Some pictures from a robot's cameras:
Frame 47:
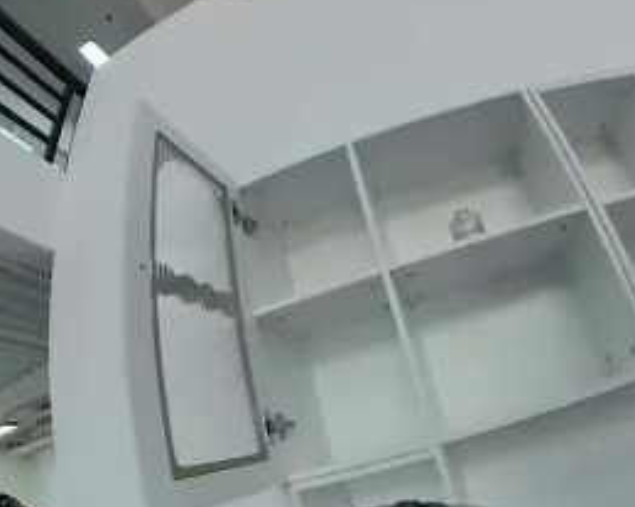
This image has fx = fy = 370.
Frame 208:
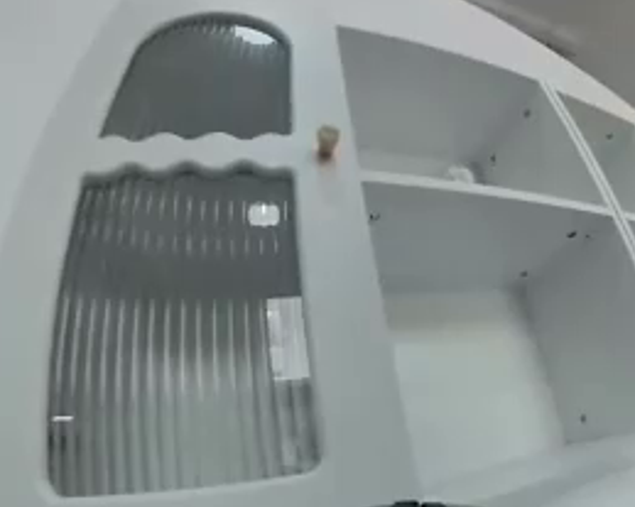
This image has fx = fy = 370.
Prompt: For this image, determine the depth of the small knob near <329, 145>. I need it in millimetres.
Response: About 326 mm.

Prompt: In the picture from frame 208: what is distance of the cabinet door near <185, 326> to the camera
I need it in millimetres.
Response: About 254 mm.

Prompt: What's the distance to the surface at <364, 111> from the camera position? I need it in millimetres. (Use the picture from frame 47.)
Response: About 1152 mm.

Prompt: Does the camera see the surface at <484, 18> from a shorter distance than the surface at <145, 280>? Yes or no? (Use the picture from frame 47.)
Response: No.

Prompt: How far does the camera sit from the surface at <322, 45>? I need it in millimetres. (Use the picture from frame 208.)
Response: About 444 mm.

